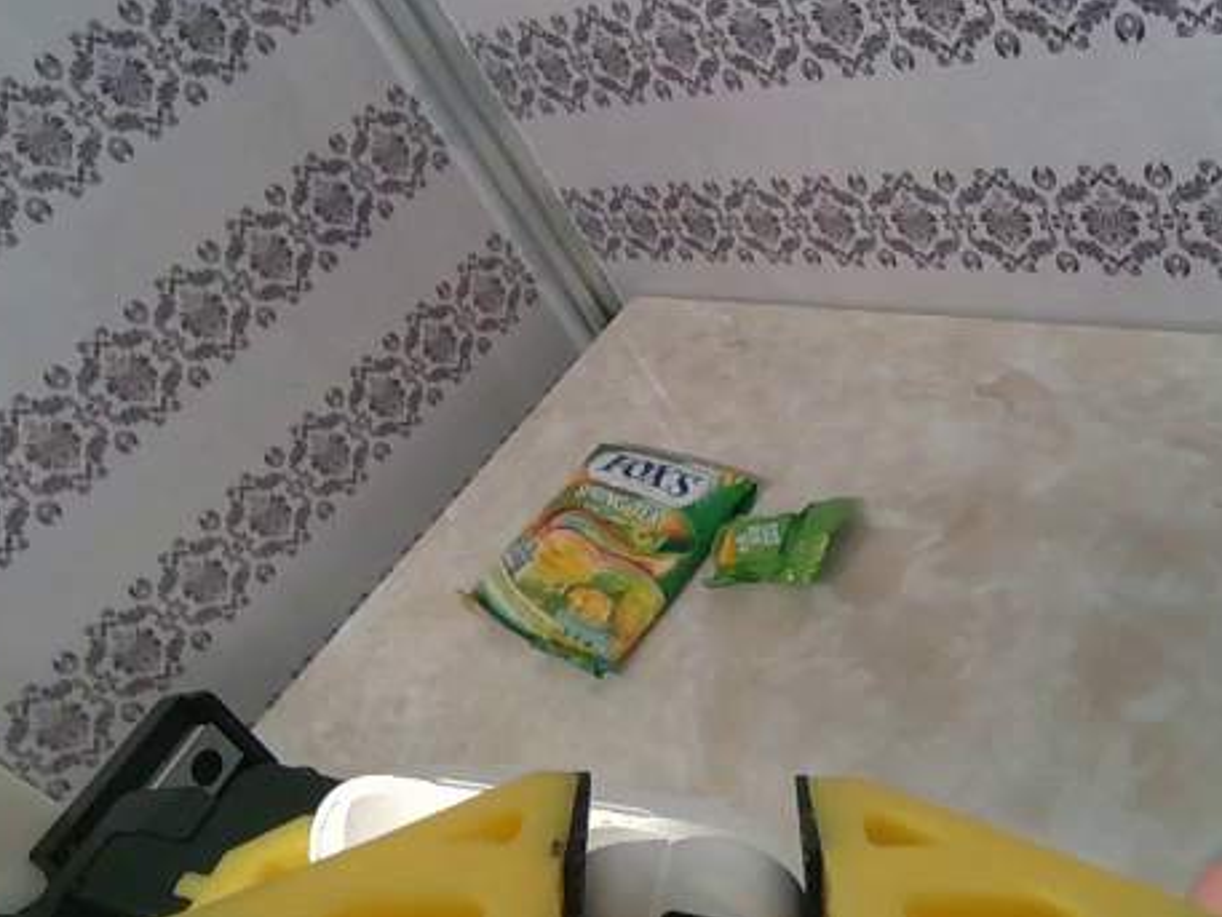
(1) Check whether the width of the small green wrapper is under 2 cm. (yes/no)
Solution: no
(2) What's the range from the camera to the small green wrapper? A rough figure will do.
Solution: about 56 cm
